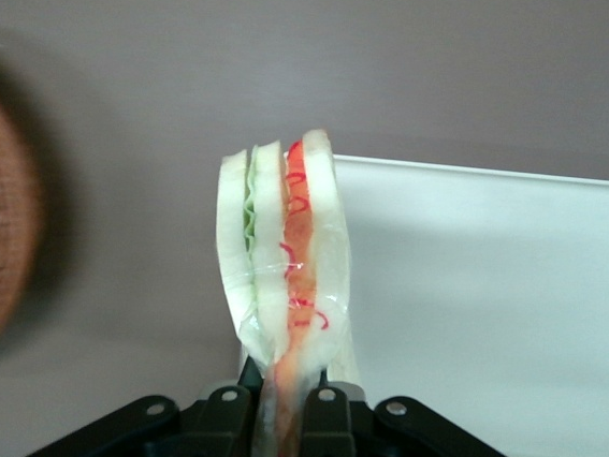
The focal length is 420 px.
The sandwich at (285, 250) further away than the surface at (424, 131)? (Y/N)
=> N
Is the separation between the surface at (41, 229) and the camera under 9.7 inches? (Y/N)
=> N
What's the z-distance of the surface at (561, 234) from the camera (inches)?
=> 12.6 inches
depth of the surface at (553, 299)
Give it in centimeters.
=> 33.0 centimeters
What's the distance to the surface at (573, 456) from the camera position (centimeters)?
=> 35.2 centimeters
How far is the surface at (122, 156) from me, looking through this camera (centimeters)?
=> 33.9 centimeters
